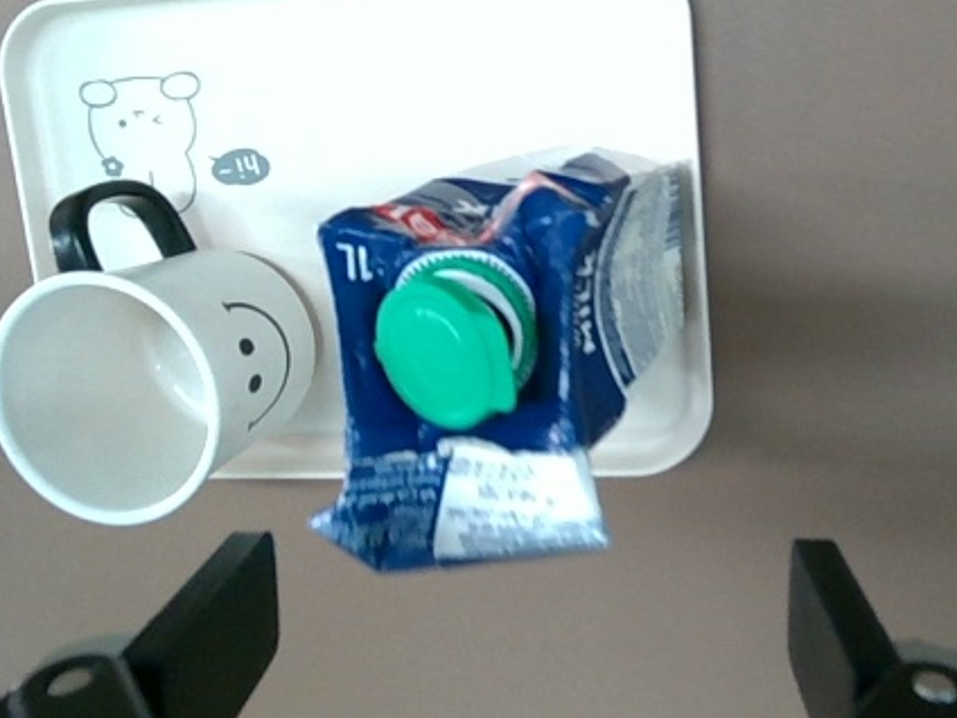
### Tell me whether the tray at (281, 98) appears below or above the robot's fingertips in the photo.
In the photo, the tray at (281, 98) is above the robot's fingertips.

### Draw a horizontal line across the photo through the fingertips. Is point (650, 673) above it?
No.

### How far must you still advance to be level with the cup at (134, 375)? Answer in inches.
8.7 in.

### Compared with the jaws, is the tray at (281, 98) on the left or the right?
Left, as far as I can tell.

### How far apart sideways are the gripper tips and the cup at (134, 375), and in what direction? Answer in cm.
19.3 cm to the left.

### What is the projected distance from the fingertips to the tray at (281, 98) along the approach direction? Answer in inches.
9.1 in forward.

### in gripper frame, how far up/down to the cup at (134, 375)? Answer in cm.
It's 2.5 cm down in the gripper's frame.

